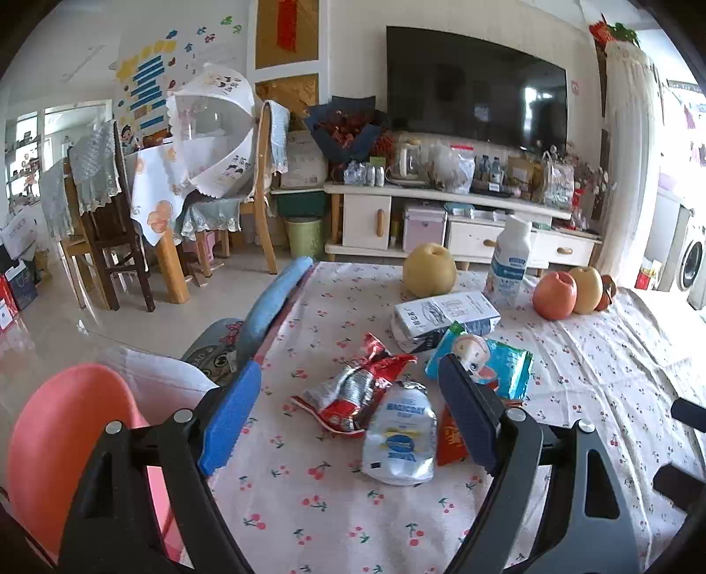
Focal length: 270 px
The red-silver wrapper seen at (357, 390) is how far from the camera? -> 222 mm
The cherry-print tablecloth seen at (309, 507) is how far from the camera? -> 145 mm
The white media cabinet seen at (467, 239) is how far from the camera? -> 1319 mm
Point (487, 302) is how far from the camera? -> 321 mm
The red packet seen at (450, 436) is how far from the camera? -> 185 mm
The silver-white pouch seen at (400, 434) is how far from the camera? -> 188 mm
